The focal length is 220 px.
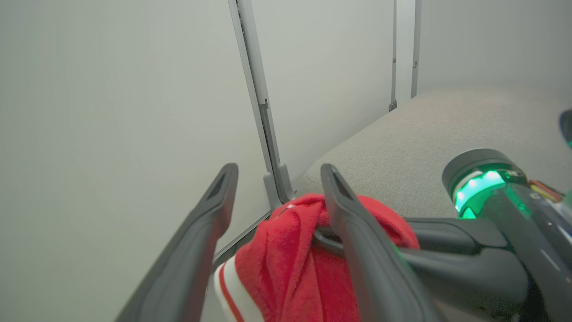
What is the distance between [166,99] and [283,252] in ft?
1.810

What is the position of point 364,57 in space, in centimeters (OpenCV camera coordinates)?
(41.2, -50.2, 112.7)

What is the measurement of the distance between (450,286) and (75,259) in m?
0.672

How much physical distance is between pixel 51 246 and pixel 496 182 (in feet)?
2.280

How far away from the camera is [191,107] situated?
574 mm

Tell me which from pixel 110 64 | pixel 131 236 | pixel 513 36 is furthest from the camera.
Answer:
pixel 513 36

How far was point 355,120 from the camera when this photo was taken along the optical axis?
3.949 feet

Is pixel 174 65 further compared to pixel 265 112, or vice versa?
pixel 265 112

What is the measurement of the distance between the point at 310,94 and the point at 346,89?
0.284 metres

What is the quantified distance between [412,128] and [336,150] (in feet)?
0.758

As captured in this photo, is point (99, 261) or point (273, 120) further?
point (273, 120)

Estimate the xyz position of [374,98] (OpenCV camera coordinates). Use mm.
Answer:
(536, -338, 1309)

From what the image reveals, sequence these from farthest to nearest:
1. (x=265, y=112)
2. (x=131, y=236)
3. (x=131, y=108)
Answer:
(x=265, y=112)
(x=131, y=236)
(x=131, y=108)

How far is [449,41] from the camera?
107.1cm

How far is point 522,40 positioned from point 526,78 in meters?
0.165

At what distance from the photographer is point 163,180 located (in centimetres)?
56.1

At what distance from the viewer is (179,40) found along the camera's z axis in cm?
52.2

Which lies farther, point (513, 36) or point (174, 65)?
point (513, 36)

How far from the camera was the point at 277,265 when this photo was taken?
0.092 meters

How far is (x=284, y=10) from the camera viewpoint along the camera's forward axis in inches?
28.14

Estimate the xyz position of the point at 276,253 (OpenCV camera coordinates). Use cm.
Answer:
(-0.4, 4.3, 9.4)

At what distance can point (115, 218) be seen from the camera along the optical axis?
1.634 ft

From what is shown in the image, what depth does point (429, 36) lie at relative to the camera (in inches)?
44.84
